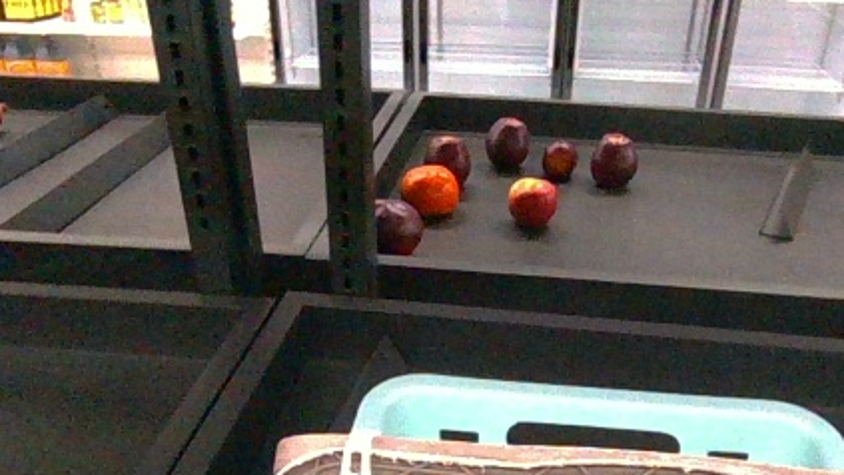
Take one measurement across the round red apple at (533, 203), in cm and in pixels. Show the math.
Physical size ≈ 7.5 cm
Edge pixels: (533, 178), (533, 228)
Apparent size = 228 − 178 = 50 px
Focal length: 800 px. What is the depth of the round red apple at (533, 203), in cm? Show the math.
Depth = focal length × physical size / apparent size = 800 × 7.5 / 50 = 120.0 cm
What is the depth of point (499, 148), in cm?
142.5
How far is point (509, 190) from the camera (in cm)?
135.3
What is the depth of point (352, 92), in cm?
74.9
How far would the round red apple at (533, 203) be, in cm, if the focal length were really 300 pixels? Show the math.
Depth = focal length × physical size / apparent size = 300 × 7.5 / 50 = 45.0 cm
